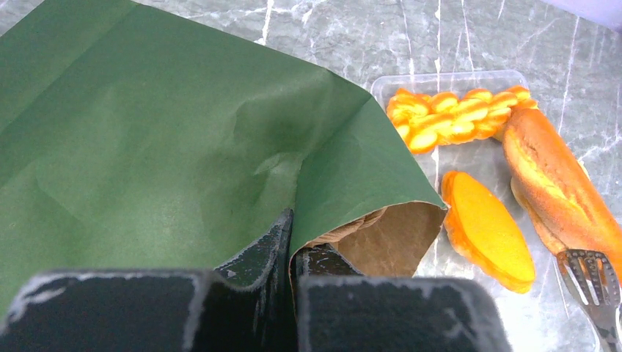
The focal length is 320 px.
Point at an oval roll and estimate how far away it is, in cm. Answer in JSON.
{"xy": [488, 231], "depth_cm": 32.3}
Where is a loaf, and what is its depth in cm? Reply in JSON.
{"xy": [455, 117], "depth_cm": 36.2}
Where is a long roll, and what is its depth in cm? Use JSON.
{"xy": [554, 183], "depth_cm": 33.4}
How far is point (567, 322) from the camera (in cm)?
40.7
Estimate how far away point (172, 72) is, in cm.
25.8
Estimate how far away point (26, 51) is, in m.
0.258
